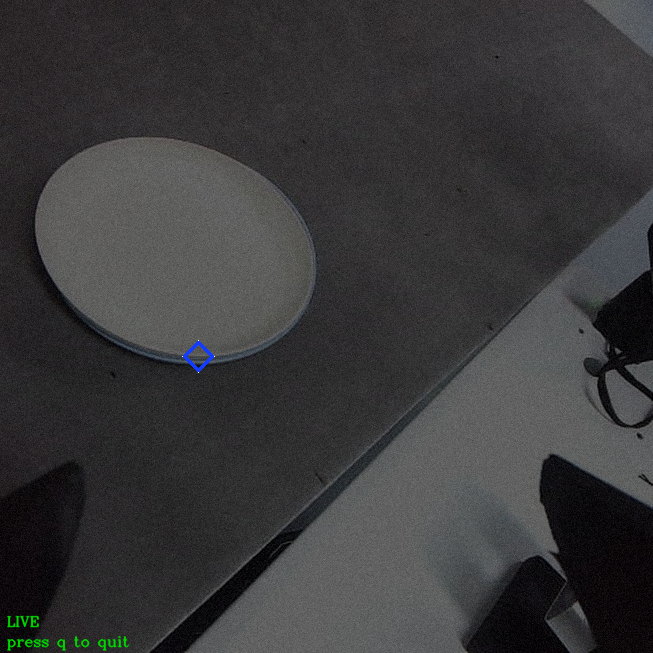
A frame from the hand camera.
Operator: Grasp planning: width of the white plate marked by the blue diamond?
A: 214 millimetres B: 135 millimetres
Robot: A: 214 millimetres
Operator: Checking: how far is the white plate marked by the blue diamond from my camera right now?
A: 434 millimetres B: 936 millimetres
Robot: A: 434 millimetres
